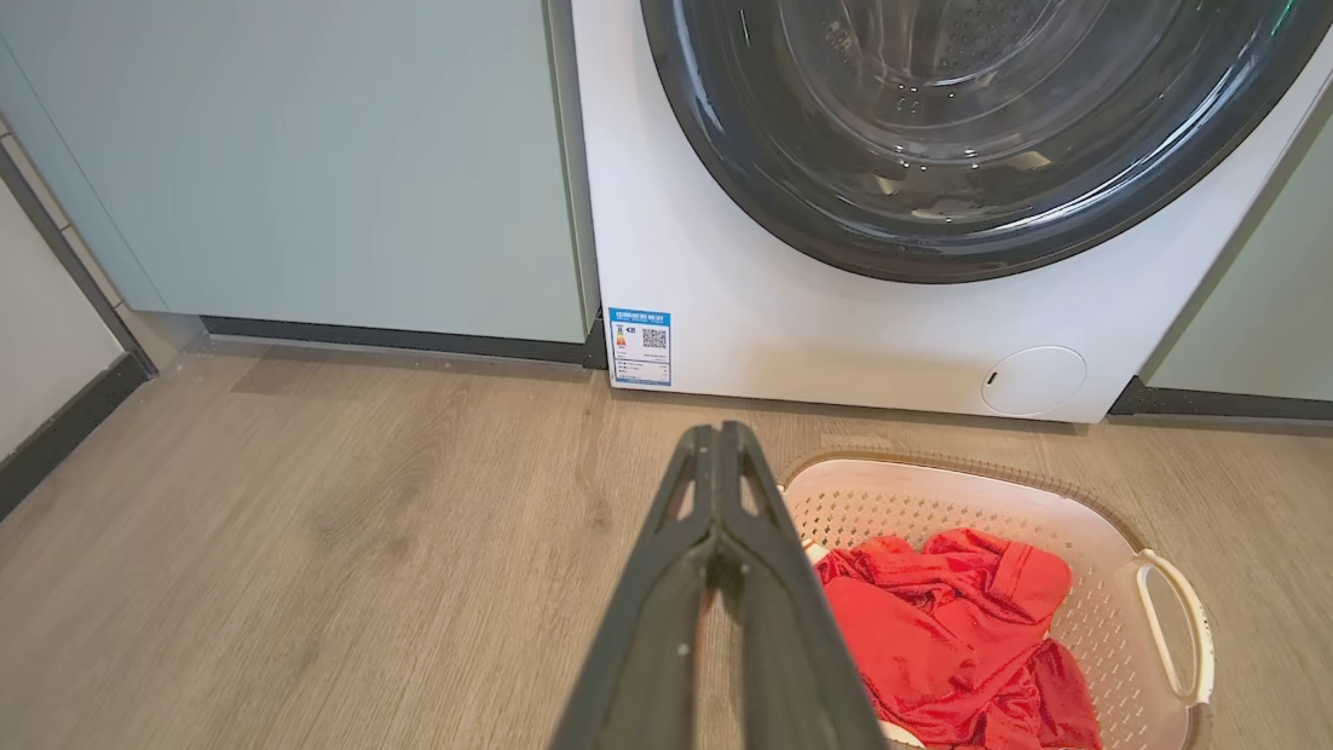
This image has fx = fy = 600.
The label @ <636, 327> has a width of 6.8 cm.
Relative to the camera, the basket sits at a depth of 52.5 cm.
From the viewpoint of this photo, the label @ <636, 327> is 65.6 cm away.
